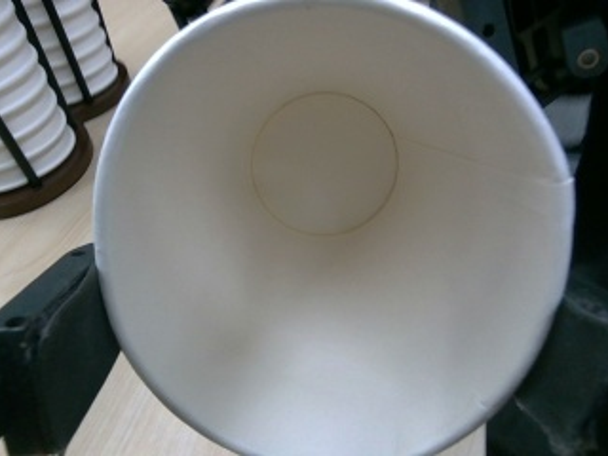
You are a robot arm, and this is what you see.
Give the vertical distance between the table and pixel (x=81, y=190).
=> 0.0 centimeters.
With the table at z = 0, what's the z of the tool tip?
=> 9.0 centimeters.
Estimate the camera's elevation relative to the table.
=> 18.0 centimeters.
